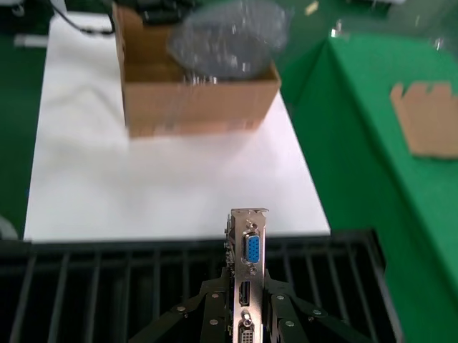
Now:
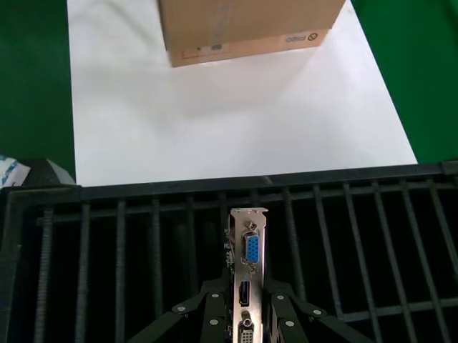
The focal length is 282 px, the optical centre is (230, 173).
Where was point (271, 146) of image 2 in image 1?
[210, 212]
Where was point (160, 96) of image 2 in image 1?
[117, 164]
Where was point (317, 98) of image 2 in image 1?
[251, 174]
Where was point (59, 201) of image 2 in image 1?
[13, 256]
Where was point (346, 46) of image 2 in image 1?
[276, 133]
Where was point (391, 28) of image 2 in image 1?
[318, 118]
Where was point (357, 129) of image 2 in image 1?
[283, 201]
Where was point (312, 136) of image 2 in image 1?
[246, 205]
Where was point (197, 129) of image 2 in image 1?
[147, 195]
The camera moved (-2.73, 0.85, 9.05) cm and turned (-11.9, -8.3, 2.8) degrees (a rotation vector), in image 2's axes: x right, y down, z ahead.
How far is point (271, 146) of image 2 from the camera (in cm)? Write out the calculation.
Match in image 1: (210, 212)
Lens distortion: small
Without the rotation = (210, 212) rotated by (11.9, 8.3, -2.8) degrees = (252, 153)
Shift in x = 252 − 271 = -19 px
Pixels from centre = 252 − 230 = 22 px
Depth = (focal length × move right − pixels from centre × move ahead) ÷ shift = (282 × (-2.73) − 22 × 9.05) ÷ (-19) = (-769.86 − 199.1) ÷ (-19) = -968.96 ÷ (-19) = 51.0 cm
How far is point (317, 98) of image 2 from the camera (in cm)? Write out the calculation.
Match in image 1: (251, 174)
Lens distortion: small
Without the rotation = (251, 174) rotated by (11.9, 8.3, -2.8) degrees = (292, 112)
Shift in x = 292 − 317 = -25 px
Pixels from centre = 292 − 230 = 62 px
Depth = (focal length × move right − pixels from centre × move ahead) ÷ shift = (282 × (-2.73) − 62 × 9.05) ÷ (-25) = (-769.86 − 561.1) ÷ (-25) = -1330.96 ÷ (-25) = 53.2 cm
